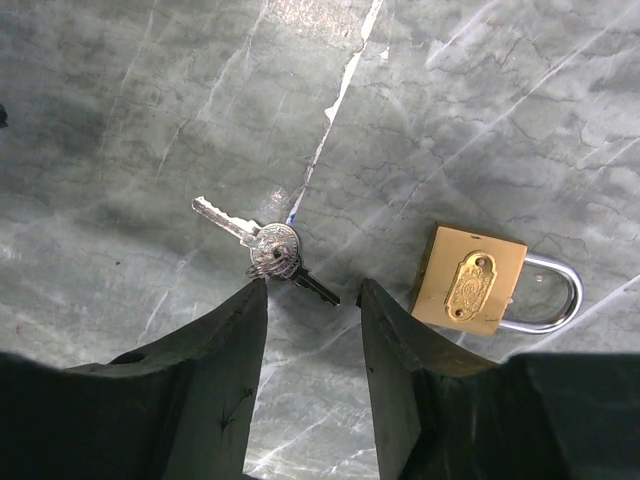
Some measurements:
[INFO] the brass padlock observed depth: 133mm
[INFO] measured depth of the small metal key @ [272, 244]: 150mm
[INFO] the brass padlock overall length: 60mm
